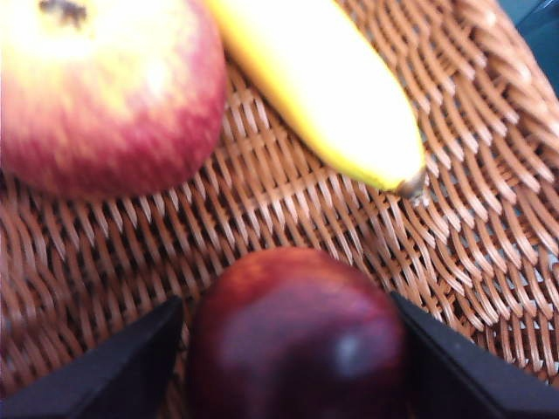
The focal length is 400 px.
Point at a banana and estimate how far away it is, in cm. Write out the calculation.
Pixel: (332, 86)
Edge pixels: (284, 120), (373, 49)
Size in pixels = √((373 - 284)² + (120 - 49)²) = 114 px
Real size ≈ 3.7 cm
Depth = focal length × real size / size in pixels = 400 × 3.7 / 114 = 13.0 cm
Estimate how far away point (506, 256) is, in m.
0.135
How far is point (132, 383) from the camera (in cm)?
9.1
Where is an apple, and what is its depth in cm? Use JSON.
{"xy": [105, 95], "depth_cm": 8.9}
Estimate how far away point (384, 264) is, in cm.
15.2
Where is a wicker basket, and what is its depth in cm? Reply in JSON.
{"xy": [489, 175], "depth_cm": 13.1}
